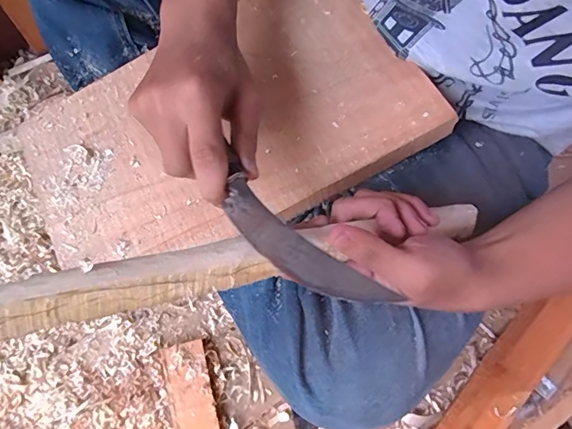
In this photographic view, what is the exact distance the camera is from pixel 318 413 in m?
0.32

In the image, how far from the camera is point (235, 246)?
0.24 m

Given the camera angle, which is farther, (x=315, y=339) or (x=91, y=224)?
(x=91, y=224)

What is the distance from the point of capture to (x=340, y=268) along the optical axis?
233 millimetres

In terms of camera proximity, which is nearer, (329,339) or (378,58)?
(329,339)

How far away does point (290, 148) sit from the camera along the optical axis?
0.36 meters

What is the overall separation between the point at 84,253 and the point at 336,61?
257mm

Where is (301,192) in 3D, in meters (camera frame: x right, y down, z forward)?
(0.010, -0.017, 0.349)

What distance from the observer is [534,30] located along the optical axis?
10.43 inches

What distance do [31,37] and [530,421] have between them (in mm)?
724

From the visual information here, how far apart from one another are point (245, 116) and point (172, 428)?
14.57 inches

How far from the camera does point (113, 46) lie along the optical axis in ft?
1.29

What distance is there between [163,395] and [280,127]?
1.081 ft

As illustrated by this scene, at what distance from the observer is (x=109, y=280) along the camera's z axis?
0.21 meters

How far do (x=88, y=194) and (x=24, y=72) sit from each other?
0.29 metres

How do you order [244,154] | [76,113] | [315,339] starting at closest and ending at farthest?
[244,154] < [315,339] < [76,113]

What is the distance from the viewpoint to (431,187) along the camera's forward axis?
0.38 m

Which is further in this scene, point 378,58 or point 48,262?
point 48,262

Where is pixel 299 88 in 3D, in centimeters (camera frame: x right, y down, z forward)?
(1.0, -10.3, 37.2)

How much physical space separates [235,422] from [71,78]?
399 mm

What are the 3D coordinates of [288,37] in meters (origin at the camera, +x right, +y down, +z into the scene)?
(0.001, -0.155, 0.391)

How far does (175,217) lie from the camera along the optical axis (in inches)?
13.94

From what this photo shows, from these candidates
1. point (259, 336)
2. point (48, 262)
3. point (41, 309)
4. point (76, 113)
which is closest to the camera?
point (41, 309)
